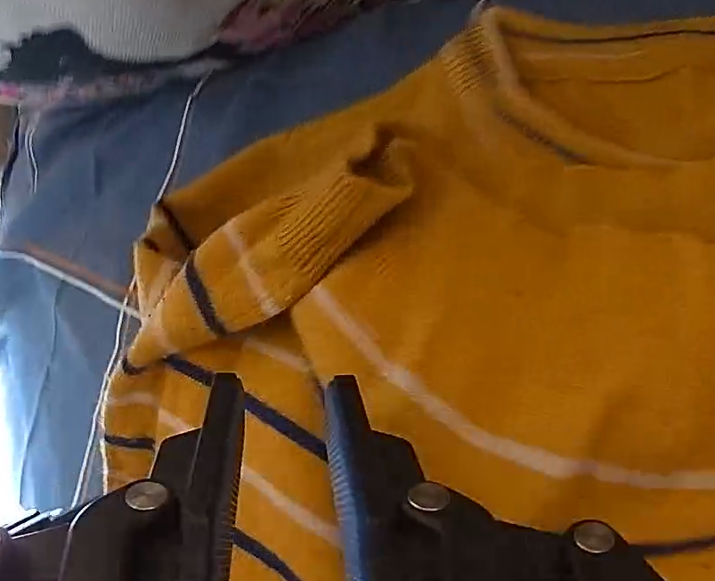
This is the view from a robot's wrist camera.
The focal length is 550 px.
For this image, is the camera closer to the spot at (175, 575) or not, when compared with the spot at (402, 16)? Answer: Yes.
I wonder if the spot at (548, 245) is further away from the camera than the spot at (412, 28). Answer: No.
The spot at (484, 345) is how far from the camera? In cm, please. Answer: Looks like 16.2 centimetres.
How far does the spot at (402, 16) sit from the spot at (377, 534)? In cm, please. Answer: Roughly 22.7 centimetres in a straight line.
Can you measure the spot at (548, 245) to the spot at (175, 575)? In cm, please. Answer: It's about 14.1 centimetres.
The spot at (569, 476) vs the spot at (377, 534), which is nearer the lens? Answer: Should be the spot at (377, 534).
